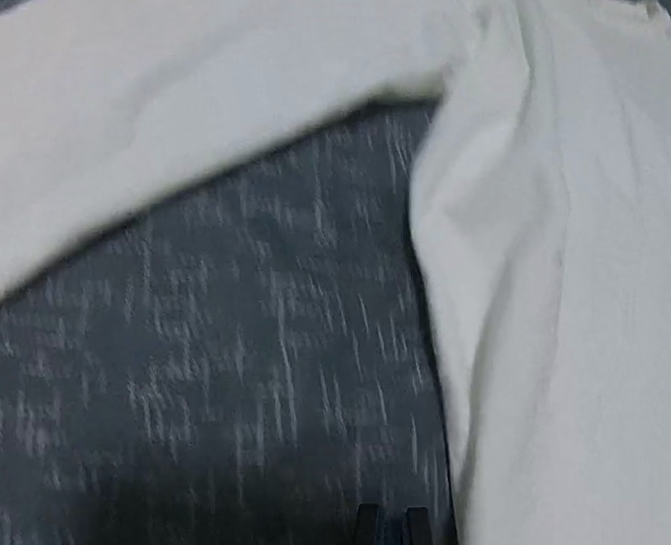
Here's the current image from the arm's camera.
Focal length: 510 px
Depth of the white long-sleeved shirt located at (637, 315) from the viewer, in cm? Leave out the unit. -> 17.1
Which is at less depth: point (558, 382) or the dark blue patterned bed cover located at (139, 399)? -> dark blue patterned bed cover located at (139, 399)
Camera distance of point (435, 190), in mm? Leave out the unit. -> 171
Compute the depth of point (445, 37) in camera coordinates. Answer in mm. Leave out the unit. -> 210
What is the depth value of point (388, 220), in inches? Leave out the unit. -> 6.5
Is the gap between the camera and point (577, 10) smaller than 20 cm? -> No
